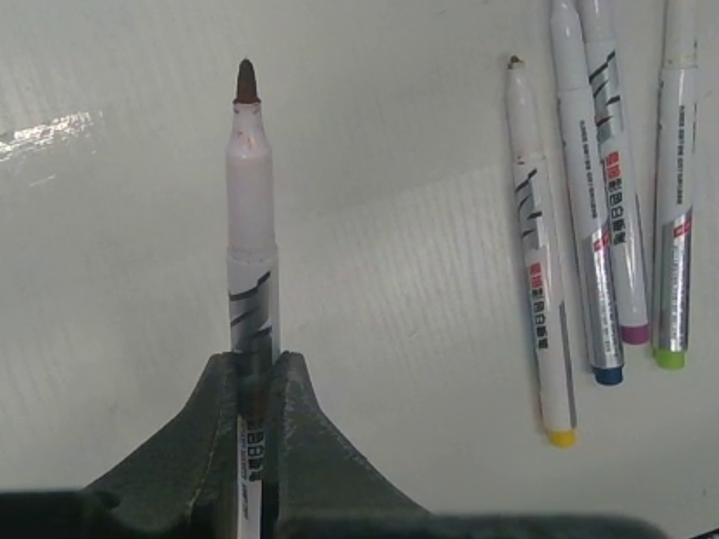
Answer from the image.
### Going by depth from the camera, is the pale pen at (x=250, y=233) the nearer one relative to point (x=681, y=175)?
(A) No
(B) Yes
B

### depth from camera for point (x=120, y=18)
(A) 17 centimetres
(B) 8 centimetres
A

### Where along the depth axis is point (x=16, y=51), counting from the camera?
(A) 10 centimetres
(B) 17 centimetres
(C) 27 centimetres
B

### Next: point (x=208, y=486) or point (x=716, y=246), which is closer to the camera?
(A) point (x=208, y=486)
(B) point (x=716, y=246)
A

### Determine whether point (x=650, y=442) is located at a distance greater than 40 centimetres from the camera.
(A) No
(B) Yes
A

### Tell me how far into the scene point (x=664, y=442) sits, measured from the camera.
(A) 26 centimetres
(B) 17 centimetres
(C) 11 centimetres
A

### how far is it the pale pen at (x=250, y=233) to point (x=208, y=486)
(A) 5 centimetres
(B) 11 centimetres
A

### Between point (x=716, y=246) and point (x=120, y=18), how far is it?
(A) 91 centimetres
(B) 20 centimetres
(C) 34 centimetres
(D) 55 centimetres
B

